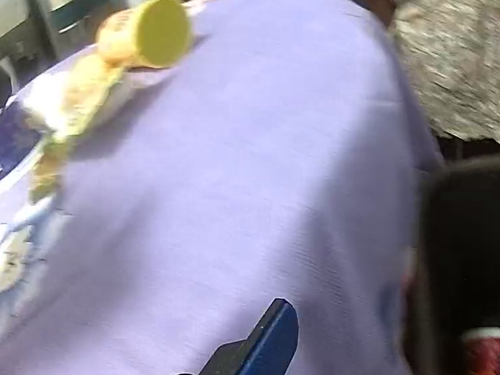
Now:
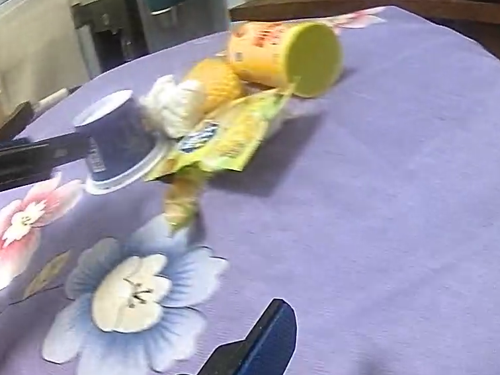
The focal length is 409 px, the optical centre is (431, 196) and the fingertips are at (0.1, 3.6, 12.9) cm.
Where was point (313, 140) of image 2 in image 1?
[158, 102]
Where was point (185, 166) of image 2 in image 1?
[49, 145]
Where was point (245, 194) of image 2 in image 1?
[98, 159]
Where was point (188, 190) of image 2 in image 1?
[54, 166]
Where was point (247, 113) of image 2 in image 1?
[102, 89]
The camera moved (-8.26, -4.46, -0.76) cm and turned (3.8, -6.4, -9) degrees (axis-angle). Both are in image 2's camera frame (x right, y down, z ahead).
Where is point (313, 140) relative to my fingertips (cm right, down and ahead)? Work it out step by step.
Match in image 1: (158, 102)
Lens distortion: too large to triangulate
Estimated depth ≈ 29.1 cm
Right of the camera ≈ -8.7 cm
Down from the camera ≈ -4.1 cm
Offset = (right, down, depth) − fingertips = (-8.7, -4.1, 29.1) − (0.1, 3.6, 12.9) = (-8.8, -7.7, 16.2) cm
If I closed now, would that point be between the fingertips? no
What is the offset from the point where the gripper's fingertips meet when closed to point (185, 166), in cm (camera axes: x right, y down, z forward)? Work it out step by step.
Match in image 1: (49, 145)
Lens distortion: too large to triangulate
Estimated depth ≈ 24.0 cm
Right of the camera ≈ -16.7 cm
Down from the camera ≈ -2.0 cm
Offset = (right, down, depth) − fingertips = (-16.7, -2.0, 24.0) − (0.1, 3.6, 12.9) = (-16.8, -5.6, 11.1) cm
If I closed now, would that point be between the fingertips? no
